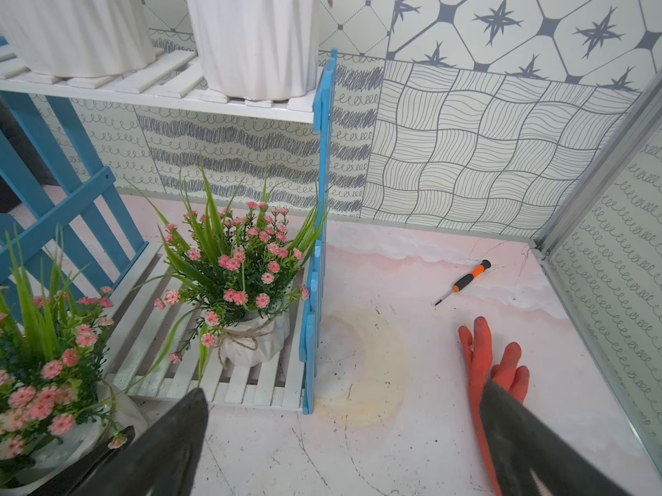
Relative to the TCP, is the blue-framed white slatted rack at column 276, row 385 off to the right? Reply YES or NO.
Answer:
NO.
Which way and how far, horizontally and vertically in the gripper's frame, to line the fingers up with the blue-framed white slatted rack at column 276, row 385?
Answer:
Left: 3.0 inches, down: 7.8 inches.
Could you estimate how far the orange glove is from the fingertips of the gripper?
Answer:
Approximately 12.9 inches.
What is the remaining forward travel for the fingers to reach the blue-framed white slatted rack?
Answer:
Approximately 6.3 inches.
